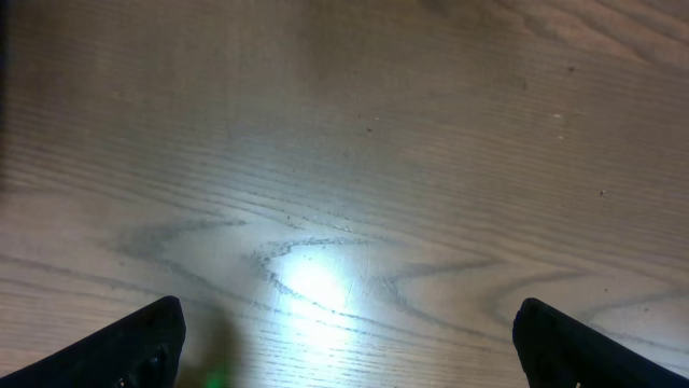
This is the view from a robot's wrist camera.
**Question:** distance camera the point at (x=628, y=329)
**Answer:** Looks like 33.2cm.

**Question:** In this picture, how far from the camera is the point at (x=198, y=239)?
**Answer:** It's roughly 28.2cm from the lens.

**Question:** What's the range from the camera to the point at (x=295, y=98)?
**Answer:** That's 25.9cm.

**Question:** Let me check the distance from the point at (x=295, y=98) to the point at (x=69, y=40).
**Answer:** Around 15.9cm.

